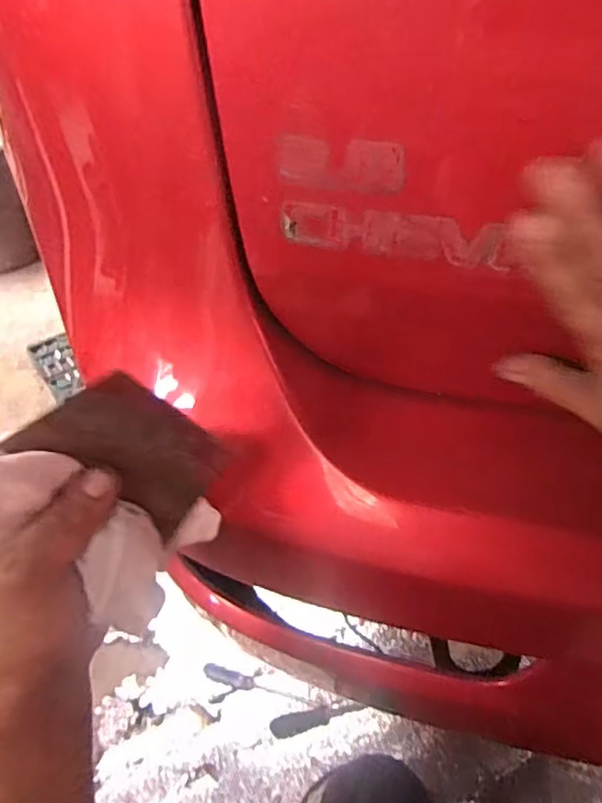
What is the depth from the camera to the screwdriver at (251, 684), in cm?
99.8
